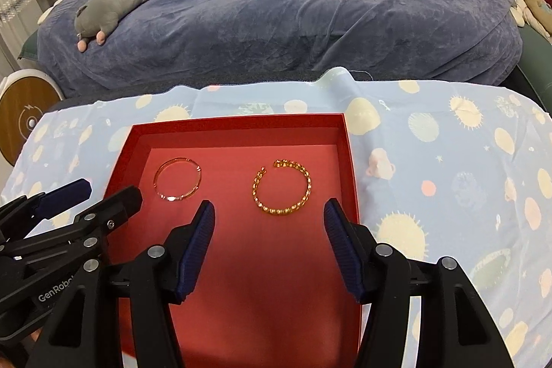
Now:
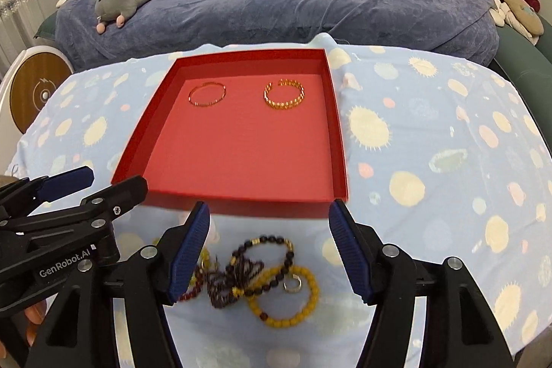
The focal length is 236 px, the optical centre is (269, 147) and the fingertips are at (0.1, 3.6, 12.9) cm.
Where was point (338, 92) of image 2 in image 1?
[361, 183]
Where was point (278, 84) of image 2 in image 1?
[274, 165]
